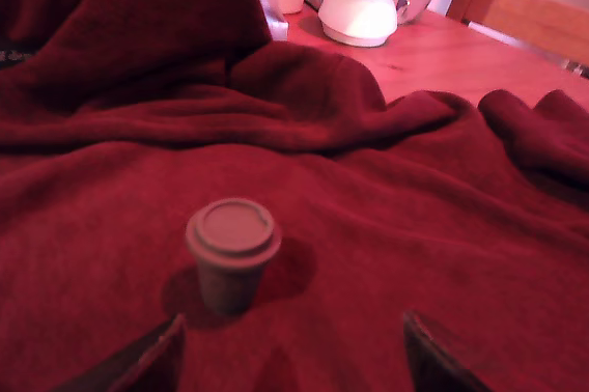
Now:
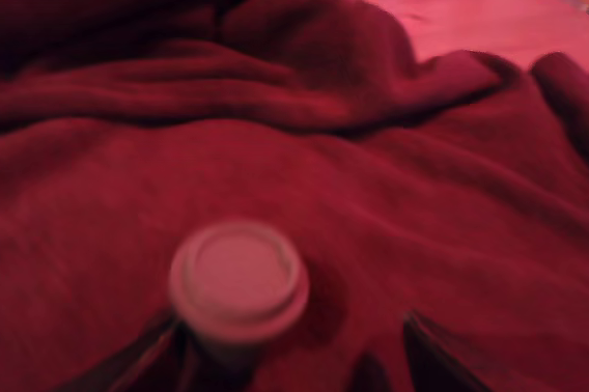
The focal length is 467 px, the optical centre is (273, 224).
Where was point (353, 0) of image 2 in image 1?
[331, 53]
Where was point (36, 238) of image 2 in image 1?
[93, 221]
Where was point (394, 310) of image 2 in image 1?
[355, 272]
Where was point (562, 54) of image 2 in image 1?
[504, 91]
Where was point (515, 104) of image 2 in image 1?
[464, 130]
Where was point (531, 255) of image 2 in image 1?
[467, 238]
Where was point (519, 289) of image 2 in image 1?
[453, 261]
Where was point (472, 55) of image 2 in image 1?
[429, 93]
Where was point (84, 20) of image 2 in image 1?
[127, 71]
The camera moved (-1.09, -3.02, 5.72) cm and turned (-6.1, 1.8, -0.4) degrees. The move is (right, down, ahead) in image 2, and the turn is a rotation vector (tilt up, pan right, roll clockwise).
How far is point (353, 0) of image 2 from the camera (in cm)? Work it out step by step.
Match in image 1: (331, 53)
Lens distortion: small
Without the rotation = (331, 53) rotated by (6.1, -1.8, 0.4) degrees = (320, -5)
Parallax in x = 320 - 353 = -33 px
Pixels from centre = 320 - 273 = 47 px
Depth = (focal length * move right - pixels from centre * move ahead) / parallax = (467 * (-1.09) - 47 * 5.72) / (-33) = (-509.03 - 268.84) / (-33) = -777.87 / (-33) = 23.6 cm
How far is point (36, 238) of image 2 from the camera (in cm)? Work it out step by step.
Match in image 1: (93, 221)
Lens distortion: small
Without the rotation = (93, 221) rotated by (6.1, -1.8, 0.4) degrees = (75, 169)
Parallax in y = 169 - 238 = -69 px
Pixels from centre = 169 - 224 = -55 px
Depth = (focal length * move down - pixels from centre * move ahead) / parallax = (467 * (-3.02) - (-55) * 5.72) / (-69) = (-1410.34 - (-314.6)) / (-69) = -1095.74 / (-69) = 15.9 cm
